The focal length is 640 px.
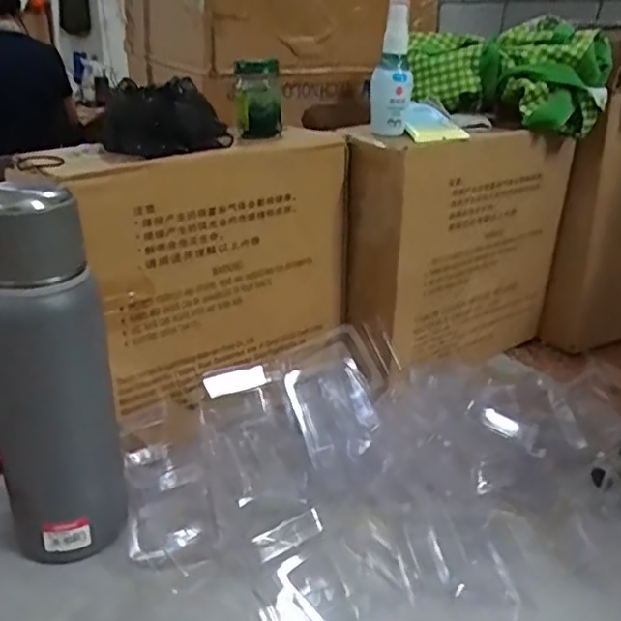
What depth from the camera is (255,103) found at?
0.609 meters

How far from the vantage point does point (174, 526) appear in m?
0.544

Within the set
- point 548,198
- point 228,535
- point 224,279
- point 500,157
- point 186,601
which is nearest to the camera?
point 186,601

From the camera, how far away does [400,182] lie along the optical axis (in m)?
0.596

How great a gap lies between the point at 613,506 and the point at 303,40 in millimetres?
618

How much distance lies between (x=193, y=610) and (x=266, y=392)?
0.652ft

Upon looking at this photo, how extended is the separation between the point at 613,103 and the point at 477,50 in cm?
16.1

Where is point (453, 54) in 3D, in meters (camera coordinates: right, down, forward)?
(0.156, -0.279, 0.703)

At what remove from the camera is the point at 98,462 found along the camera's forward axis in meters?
0.484

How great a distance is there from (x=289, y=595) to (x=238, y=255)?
0.953 ft

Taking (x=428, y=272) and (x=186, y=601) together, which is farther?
(x=428, y=272)

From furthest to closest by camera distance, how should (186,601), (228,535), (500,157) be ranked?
(500,157), (228,535), (186,601)

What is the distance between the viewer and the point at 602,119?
0.711 m

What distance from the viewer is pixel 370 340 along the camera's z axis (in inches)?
26.86

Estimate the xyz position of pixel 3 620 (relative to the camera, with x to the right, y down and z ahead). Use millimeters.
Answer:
(-210, 212, 439)

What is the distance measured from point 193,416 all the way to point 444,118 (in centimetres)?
39.4

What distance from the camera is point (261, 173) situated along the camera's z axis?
0.573 m

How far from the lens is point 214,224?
56.4cm

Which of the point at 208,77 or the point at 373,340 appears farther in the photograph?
the point at 208,77

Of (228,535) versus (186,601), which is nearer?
(186,601)

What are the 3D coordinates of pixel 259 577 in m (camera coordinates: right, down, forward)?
(-0.037, 0.197, 0.475)

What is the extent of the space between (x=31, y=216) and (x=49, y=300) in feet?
0.183

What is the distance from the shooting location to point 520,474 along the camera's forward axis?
561 mm
